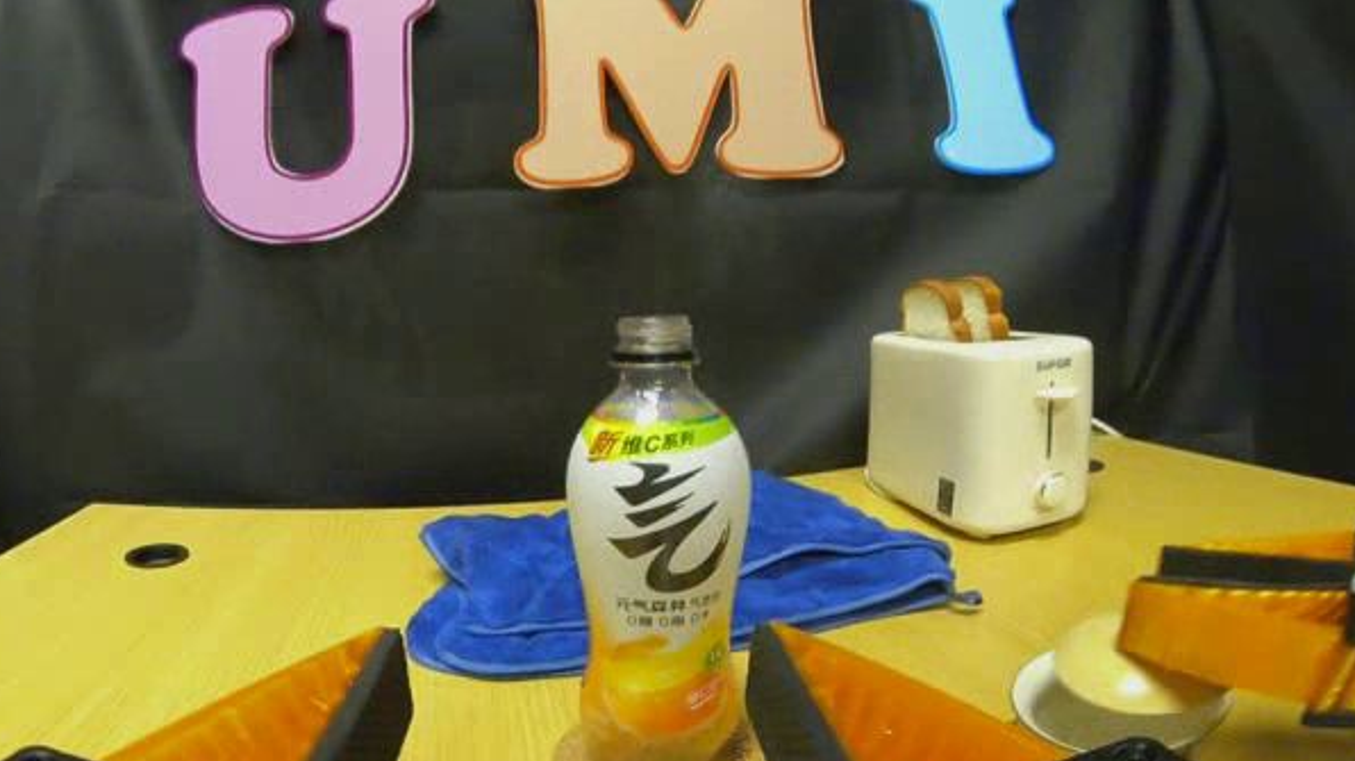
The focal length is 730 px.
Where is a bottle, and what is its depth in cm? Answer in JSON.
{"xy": [658, 473], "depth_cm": 21.8}
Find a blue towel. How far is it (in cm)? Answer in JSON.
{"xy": [840, 571], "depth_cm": 38.9}
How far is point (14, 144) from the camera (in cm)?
58.5
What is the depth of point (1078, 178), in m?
0.770
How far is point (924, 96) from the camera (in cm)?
75.3
